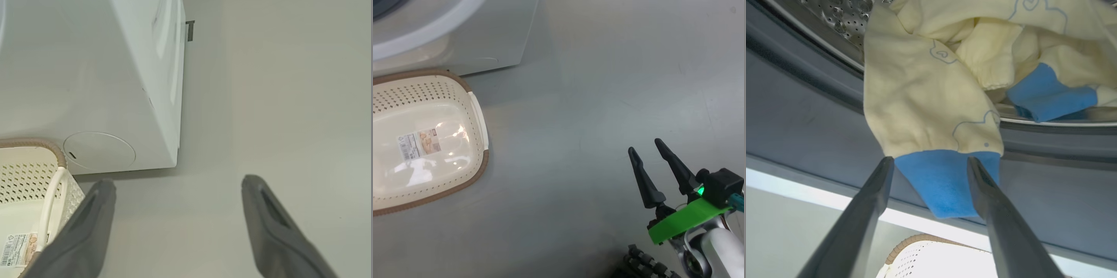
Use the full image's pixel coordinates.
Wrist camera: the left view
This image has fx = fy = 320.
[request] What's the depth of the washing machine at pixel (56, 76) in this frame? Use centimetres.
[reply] around 35.7 cm
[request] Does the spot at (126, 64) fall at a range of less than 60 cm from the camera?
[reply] yes
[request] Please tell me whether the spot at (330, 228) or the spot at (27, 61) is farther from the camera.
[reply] the spot at (330, 228)
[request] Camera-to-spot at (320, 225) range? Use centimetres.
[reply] around 43.9 cm
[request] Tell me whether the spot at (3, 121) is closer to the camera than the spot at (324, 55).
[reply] yes
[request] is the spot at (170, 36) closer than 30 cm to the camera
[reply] no
